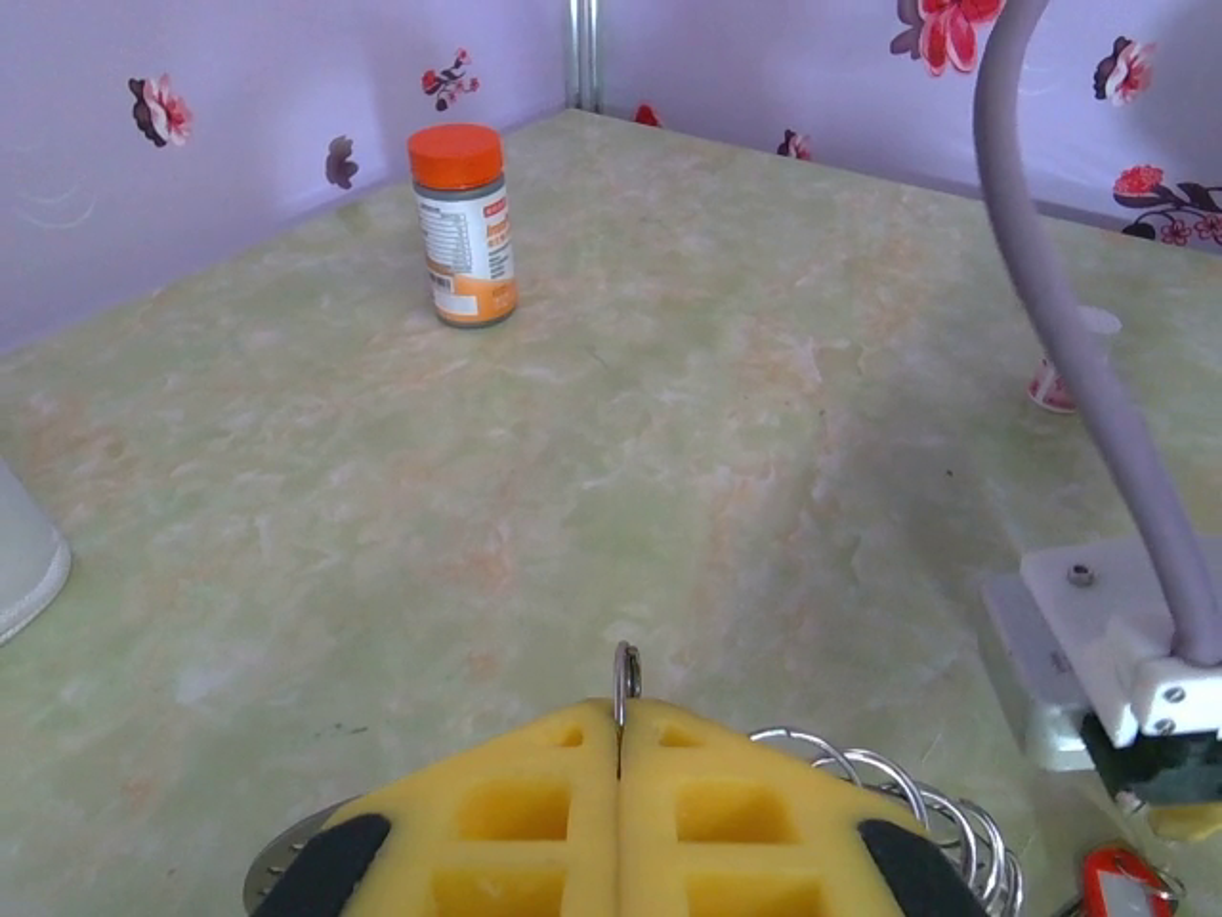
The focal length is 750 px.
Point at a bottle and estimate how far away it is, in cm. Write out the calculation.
Location: (455, 161)
Endpoints: (451, 124), (474, 325)
Apparent size = sqrt((474 - 451)**2 + (325 - 124)**2) = 202 px
Real size ~ 11.5 cm
Distance = focal length * real size / apparent size = 750 * 11.5 / 202 = 42.7 cm
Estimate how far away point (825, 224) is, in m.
0.581
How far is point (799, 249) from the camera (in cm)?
54.8
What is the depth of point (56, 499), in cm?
36.0
